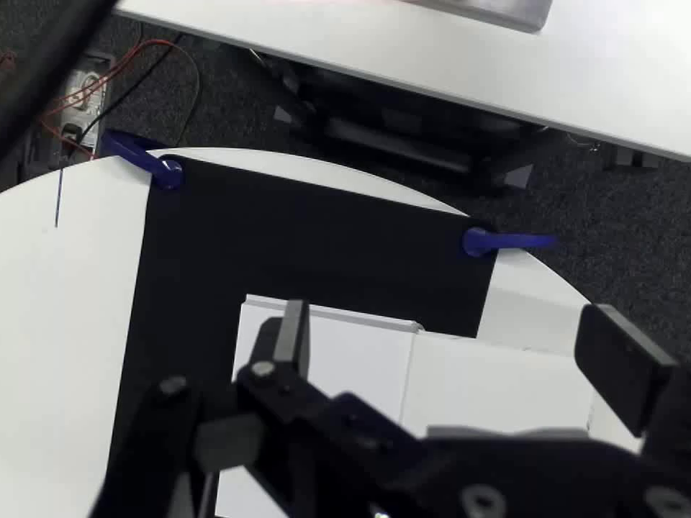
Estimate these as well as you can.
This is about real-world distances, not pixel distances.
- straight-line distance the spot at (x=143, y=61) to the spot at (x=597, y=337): 136.7 cm
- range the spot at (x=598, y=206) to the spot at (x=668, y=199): 15.9 cm
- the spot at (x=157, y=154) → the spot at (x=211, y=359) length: 23.3 cm
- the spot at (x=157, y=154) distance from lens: 53.5 cm
